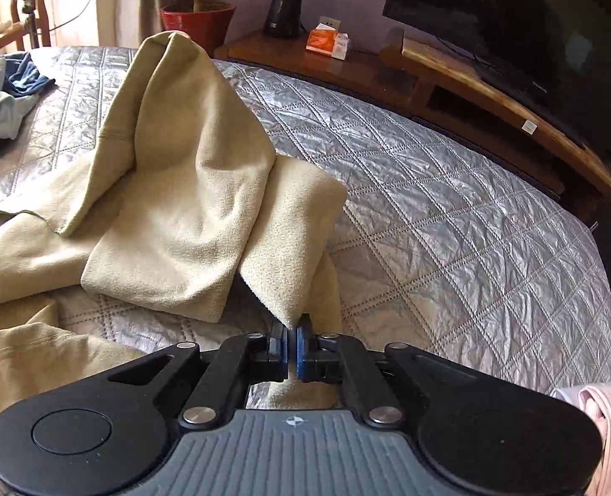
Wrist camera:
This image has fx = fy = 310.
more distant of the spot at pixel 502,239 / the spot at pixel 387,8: the spot at pixel 387,8
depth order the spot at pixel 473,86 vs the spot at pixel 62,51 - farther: the spot at pixel 473,86
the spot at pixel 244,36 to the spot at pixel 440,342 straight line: 107.3 centimeters
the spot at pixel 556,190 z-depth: 75.5 centimeters
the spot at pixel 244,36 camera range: 87.5 centimeters
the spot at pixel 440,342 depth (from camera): 20.8 centimeters
